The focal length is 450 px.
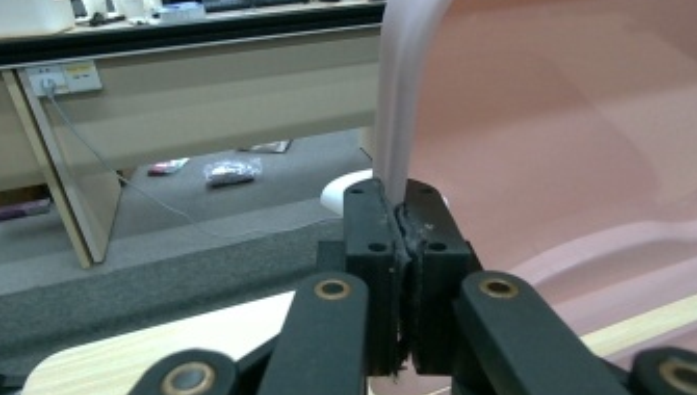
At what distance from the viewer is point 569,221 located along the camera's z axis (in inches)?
7.99

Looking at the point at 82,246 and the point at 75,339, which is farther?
the point at 82,246

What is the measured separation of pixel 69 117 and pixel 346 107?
0.842 m

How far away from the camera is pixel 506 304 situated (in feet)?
0.223

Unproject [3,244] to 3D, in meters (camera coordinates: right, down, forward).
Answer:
(-1.272, 0.172, 1.661)

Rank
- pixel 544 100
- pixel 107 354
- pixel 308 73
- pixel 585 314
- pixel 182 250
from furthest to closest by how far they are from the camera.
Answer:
1. pixel 182 250
2. pixel 308 73
3. pixel 107 354
4. pixel 585 314
5. pixel 544 100

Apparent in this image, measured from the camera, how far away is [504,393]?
0.189ft

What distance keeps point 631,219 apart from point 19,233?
205.3cm

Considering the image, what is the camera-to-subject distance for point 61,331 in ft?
4.109

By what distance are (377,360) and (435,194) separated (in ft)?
0.137

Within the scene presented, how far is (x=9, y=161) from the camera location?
1.312m

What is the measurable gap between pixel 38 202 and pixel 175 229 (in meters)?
0.672

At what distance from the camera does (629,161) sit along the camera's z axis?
0.202 meters

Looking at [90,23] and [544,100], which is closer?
[544,100]

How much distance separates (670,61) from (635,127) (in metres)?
0.030

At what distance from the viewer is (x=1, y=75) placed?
1197 mm

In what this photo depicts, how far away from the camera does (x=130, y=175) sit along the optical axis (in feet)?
6.870

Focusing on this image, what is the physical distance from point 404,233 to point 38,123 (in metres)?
1.500

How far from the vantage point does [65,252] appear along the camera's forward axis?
159.3cm

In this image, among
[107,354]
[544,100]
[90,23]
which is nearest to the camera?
[544,100]

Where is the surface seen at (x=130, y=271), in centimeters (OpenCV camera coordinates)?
(-71.3, 24.1, 147.9)

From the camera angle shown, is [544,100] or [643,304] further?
[643,304]

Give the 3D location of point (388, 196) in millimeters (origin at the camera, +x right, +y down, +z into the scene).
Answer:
(9, 0, 109)
